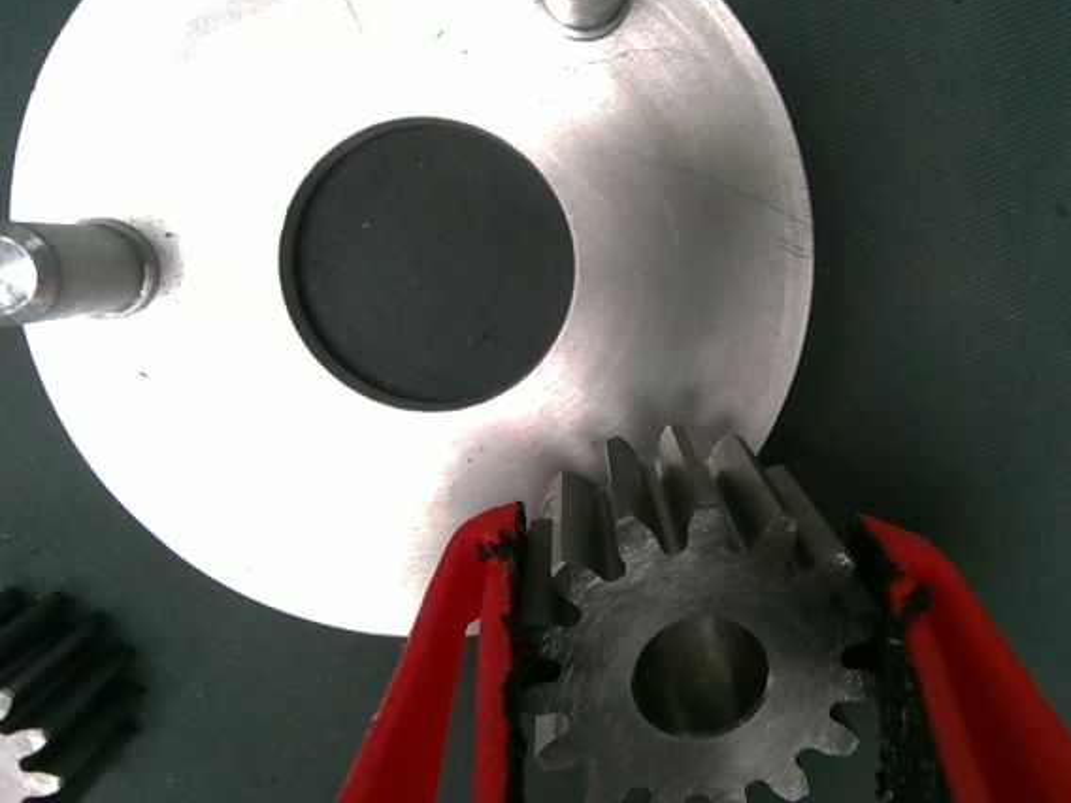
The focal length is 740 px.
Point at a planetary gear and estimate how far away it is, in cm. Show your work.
Position in the image: (700, 653)
Edge pixels: (523, 615), (873, 615)
Size in pixels = 873 − 523 = 350 px
True size ≈ 3.9 cm
Distance from the camera = focal length × true size / size in pixels = 740 × 3.9 / 350 = 8.2 cm
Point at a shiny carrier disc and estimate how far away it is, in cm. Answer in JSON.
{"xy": [246, 68], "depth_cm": 11.5}
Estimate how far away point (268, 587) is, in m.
0.129
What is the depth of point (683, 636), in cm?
8.6
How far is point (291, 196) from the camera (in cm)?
11.9
